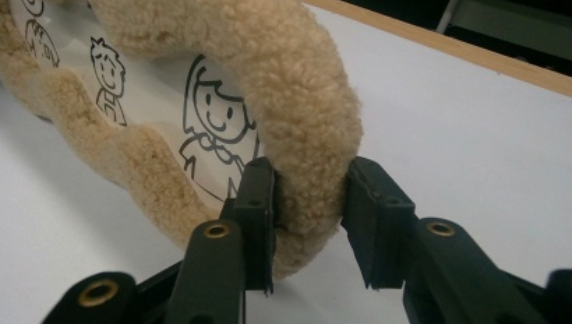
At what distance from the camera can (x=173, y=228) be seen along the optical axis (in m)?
0.142

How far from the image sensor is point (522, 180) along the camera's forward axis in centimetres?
22.4

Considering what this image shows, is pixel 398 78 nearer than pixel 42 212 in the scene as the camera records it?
No

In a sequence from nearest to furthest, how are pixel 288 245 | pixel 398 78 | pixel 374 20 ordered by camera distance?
pixel 288 245
pixel 398 78
pixel 374 20

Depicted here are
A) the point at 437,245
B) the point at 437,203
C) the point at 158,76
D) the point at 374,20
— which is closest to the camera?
the point at 437,245

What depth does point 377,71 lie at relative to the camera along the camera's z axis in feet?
0.996

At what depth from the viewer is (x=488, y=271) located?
0.057 meters

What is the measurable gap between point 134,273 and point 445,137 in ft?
0.789

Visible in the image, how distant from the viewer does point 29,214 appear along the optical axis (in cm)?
16.6

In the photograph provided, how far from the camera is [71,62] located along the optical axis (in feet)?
0.599

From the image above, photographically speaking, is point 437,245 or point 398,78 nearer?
point 437,245

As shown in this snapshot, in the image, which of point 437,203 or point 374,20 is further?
point 374,20

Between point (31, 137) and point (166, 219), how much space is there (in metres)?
0.136

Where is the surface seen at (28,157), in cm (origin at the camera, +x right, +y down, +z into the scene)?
(-16.5, -0.3, 19.1)

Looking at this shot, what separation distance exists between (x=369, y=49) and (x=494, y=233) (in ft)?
0.733

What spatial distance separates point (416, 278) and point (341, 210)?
2.8cm

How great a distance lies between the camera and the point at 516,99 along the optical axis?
0.296 m

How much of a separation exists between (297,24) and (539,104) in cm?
32.6

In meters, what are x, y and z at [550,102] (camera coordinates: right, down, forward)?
(0.260, -0.058, 0.298)

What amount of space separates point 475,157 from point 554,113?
4.92 inches

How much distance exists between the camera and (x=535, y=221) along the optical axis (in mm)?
201

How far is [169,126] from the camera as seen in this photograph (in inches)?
5.85

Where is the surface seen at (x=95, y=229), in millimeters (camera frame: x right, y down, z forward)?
(-105, 37, 165)
